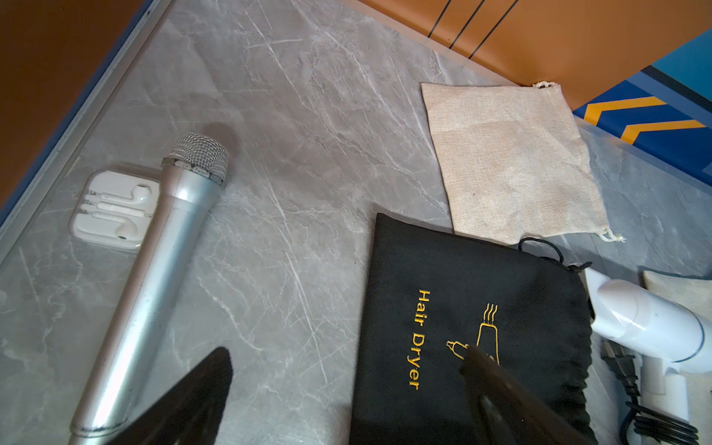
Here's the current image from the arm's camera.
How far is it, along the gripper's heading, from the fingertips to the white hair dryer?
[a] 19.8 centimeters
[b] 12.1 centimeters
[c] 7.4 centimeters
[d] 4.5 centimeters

[b] 12.1 centimeters

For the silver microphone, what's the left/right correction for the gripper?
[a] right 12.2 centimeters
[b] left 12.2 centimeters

[b] left 12.2 centimeters

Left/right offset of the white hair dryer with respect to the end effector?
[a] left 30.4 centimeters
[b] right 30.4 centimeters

[b] right 30.4 centimeters

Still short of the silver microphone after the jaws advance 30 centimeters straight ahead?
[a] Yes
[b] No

[b] No

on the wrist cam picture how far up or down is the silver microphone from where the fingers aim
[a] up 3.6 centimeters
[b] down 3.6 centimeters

[a] up 3.6 centimeters

